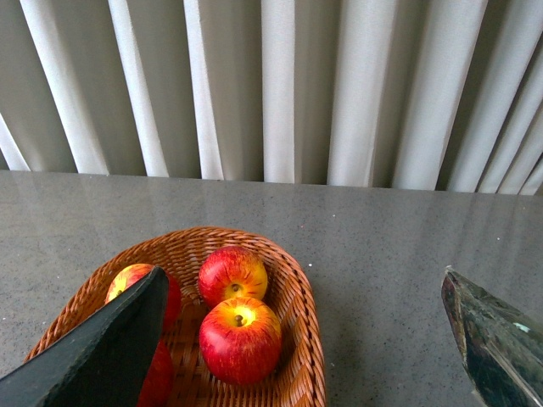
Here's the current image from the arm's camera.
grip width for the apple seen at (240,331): 6.9 cm
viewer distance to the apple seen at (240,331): 27.3 cm
